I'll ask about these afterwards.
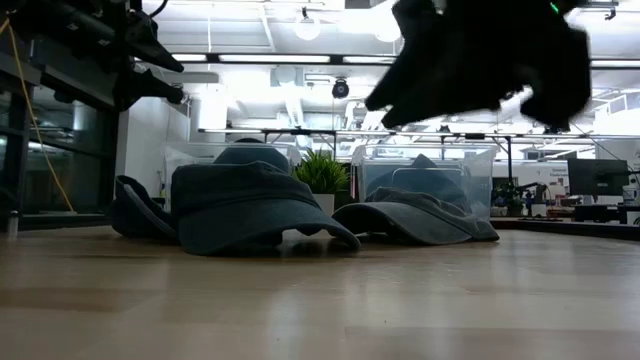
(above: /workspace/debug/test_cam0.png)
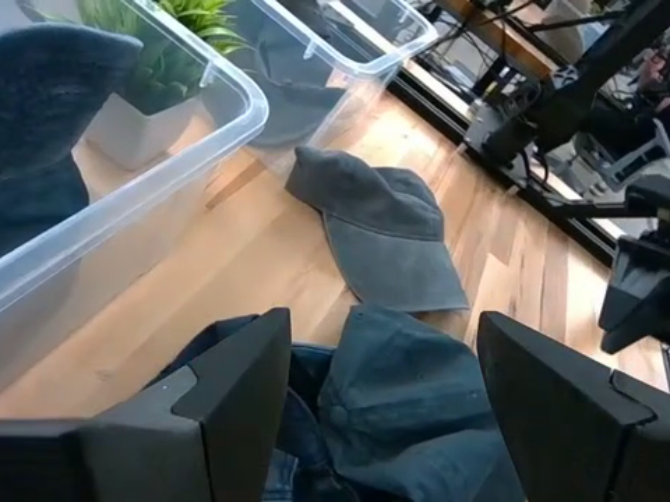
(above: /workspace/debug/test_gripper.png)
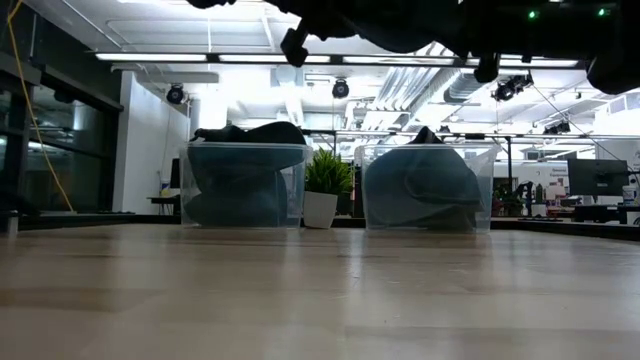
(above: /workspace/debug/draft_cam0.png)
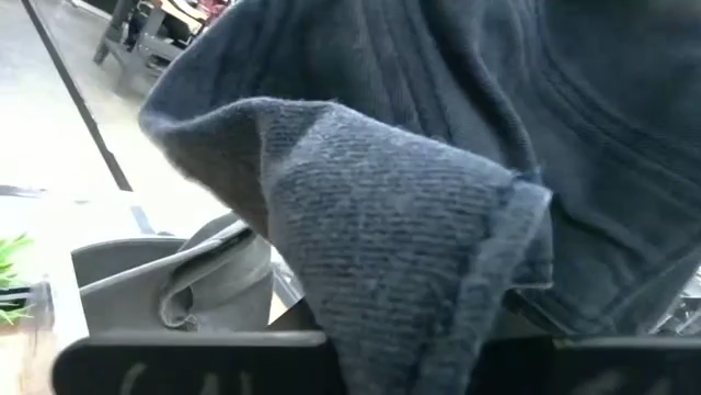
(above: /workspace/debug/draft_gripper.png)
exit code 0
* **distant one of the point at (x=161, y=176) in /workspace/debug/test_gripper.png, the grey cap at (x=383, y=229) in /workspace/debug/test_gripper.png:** The grey cap at (x=383, y=229) in /workspace/debug/test_gripper.png.
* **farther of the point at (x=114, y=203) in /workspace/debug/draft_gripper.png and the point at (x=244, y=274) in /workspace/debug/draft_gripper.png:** The point at (x=244, y=274) in /workspace/debug/draft_gripper.png.
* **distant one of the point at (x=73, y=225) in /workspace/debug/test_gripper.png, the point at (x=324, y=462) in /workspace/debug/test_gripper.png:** The point at (x=324, y=462) in /workspace/debug/test_gripper.png.
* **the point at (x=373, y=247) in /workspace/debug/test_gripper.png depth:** 43.4 cm.
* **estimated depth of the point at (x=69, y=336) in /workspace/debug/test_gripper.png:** 28.4 cm.
